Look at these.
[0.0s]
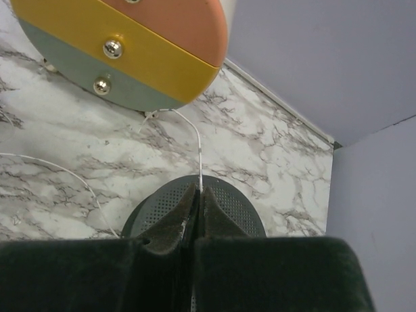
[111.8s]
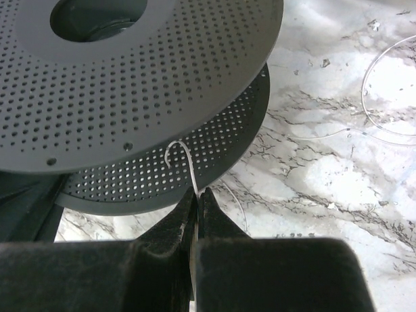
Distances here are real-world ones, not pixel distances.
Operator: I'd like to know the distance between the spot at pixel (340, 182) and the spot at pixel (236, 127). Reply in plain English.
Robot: The distance from the spot at pixel (340, 182) to the spot at pixel (236, 127) is 139 millimeters.
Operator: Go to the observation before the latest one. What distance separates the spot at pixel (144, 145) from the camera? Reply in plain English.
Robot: From where the picture was taken, the spot at pixel (144, 145) is about 420 millimeters away.
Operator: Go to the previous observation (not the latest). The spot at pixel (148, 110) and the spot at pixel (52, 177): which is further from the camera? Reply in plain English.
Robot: Of the spot at pixel (148, 110) and the spot at pixel (52, 177), the more remote from the camera is the spot at pixel (148, 110).
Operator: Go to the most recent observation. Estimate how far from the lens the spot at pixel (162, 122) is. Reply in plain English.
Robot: The depth of the spot at pixel (162, 122) is 104 millimeters.
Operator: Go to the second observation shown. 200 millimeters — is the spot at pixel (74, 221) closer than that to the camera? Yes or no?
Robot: No.
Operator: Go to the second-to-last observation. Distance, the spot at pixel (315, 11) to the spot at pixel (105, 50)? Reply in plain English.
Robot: From the spot at pixel (315, 11) to the spot at pixel (105, 50) it is 368 millimeters.
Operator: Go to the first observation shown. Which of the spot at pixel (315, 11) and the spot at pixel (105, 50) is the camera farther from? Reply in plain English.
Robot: Comparing the spot at pixel (105, 50) and the spot at pixel (315, 11), the more distant object is the spot at pixel (315, 11).
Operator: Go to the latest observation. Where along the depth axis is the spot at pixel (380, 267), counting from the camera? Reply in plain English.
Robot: The depth of the spot at pixel (380, 267) is 250 millimeters.
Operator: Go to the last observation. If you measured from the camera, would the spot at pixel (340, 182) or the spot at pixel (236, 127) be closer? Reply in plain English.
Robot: Of the spot at pixel (340, 182) and the spot at pixel (236, 127), the one in front from the camera's view is the spot at pixel (236, 127).
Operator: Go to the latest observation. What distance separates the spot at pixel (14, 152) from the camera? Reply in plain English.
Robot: The distance from the camera to the spot at pixel (14, 152) is 104 millimeters.
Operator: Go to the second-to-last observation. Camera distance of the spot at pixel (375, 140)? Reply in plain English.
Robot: Measured from the camera, the spot at pixel (375, 140) is 616 millimeters away.
